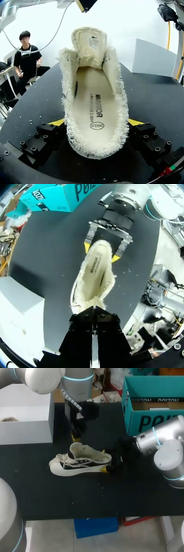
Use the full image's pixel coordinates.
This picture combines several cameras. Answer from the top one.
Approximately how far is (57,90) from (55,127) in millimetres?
140

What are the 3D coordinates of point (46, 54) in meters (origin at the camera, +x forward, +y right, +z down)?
(1.337, -0.951, -0.772)

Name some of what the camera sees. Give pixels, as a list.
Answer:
- insole (95, 92)

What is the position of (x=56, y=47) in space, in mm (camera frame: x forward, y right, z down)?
(1273, -699, -846)

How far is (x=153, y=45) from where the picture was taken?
0.213m

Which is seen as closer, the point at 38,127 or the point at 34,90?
the point at 38,127

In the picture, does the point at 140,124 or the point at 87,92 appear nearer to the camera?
the point at 140,124

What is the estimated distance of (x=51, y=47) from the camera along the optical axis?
127.0 cm

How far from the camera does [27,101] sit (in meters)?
0.163

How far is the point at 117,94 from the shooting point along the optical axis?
0.310 feet

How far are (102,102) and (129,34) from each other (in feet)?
4.339

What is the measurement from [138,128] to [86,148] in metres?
0.056

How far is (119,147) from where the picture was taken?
0.206 feet

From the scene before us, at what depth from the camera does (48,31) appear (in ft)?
3.460

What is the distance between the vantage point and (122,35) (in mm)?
963

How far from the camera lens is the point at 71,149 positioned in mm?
88

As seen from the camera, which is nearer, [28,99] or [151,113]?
[151,113]

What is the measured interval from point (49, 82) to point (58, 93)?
8.2cm
